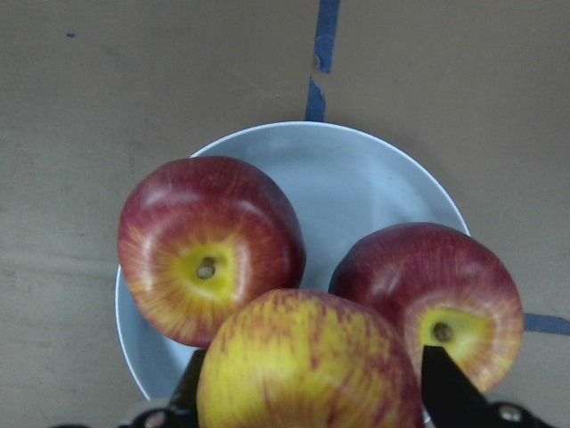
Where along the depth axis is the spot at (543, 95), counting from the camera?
Roughly 21.2 centimeters from the viewpoint.
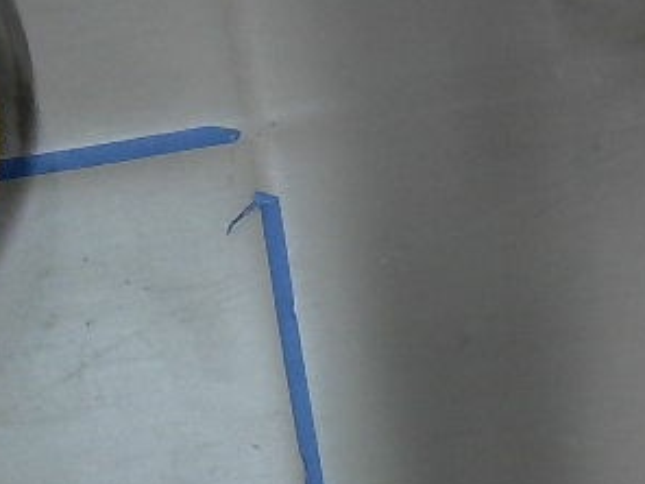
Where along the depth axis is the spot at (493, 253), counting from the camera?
Roughly 50.2 centimeters from the viewpoint.
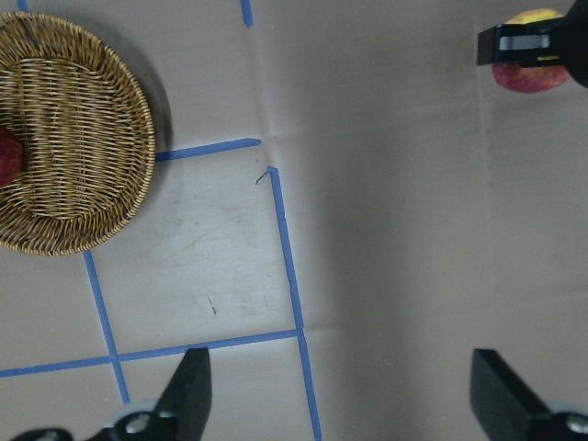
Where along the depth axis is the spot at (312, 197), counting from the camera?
Roughly 49.4 centimeters from the viewpoint.
